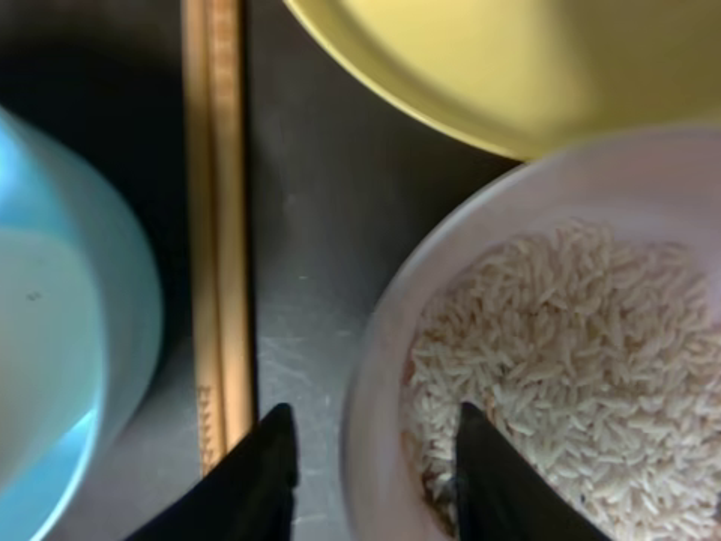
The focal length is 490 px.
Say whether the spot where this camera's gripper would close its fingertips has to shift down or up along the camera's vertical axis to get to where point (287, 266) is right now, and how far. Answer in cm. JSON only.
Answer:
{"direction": "up", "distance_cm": 3.6}

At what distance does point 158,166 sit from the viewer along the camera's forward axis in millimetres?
137

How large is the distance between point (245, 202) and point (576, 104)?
92 millimetres

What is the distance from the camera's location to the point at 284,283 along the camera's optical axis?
137 millimetres

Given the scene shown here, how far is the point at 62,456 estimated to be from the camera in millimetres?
113

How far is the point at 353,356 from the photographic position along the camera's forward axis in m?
0.137

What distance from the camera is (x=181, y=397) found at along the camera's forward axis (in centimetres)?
14.2

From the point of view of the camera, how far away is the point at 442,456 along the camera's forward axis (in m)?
0.127

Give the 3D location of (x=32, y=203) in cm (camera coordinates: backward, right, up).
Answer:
(-13.8, -9.2, 1.9)

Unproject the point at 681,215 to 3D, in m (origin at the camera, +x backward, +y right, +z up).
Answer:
(-0.111, 0.074, 0.013)

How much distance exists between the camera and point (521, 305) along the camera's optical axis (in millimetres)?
123

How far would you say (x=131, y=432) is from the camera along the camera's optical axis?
14.5 centimetres

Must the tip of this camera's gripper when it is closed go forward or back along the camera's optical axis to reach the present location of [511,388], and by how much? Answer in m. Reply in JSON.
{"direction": "forward", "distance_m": 0.029}

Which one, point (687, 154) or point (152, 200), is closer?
point (687, 154)

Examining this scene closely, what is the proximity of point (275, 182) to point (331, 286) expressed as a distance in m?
0.032

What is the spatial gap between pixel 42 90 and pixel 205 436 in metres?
0.109

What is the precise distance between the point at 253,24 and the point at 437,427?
117 mm

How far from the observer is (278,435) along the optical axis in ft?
0.260

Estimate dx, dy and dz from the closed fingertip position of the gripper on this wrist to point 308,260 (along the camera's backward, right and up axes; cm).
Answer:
(-4.1, -1.6, 3.7)

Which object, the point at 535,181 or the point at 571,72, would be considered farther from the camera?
the point at 571,72

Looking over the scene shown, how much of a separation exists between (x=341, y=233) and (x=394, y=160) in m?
0.024

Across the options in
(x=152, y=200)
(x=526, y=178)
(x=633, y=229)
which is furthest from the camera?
(x=152, y=200)

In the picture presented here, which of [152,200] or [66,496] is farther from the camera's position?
[152,200]

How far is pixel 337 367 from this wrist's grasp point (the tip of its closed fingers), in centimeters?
4.4

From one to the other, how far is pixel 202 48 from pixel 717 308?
15.0 centimetres

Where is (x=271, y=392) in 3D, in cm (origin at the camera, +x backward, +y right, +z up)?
(-14.0, -2.5, -3.5)

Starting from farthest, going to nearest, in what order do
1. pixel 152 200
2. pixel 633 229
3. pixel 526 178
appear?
pixel 152 200, pixel 633 229, pixel 526 178
